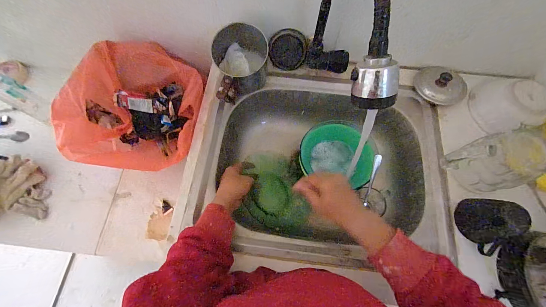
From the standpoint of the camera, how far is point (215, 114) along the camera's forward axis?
20.47 inches

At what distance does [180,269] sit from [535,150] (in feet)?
1.830

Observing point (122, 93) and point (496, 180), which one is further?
point (122, 93)

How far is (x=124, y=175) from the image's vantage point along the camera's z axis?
60.2 cm

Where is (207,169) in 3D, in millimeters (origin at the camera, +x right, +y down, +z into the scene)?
(-133, 32, 478)

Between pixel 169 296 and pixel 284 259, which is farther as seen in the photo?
pixel 284 259

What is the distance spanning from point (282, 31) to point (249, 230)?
415mm

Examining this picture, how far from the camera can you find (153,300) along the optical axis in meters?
0.255

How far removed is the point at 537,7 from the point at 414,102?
0.234 meters

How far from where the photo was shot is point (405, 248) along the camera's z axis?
0.314 m

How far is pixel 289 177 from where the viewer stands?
60.4cm

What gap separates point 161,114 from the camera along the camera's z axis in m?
0.522

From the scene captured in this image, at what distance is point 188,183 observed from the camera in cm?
46.1

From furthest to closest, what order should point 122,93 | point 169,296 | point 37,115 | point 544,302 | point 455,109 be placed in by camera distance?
point 37,115 → point 455,109 → point 122,93 → point 544,302 → point 169,296

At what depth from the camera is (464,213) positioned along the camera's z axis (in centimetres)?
43.3

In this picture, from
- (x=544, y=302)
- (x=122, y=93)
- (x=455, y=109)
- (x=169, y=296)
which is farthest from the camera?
(x=455, y=109)

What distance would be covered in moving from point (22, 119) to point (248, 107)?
0.635 m

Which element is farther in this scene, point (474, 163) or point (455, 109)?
point (455, 109)

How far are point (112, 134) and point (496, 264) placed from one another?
2.466 ft

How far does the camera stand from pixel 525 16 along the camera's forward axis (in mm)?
430

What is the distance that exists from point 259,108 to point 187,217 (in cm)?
29.3

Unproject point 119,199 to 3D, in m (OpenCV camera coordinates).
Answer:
(-0.384, 0.116, 0.590)

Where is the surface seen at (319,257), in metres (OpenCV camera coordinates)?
(0.081, 0.183, 0.413)
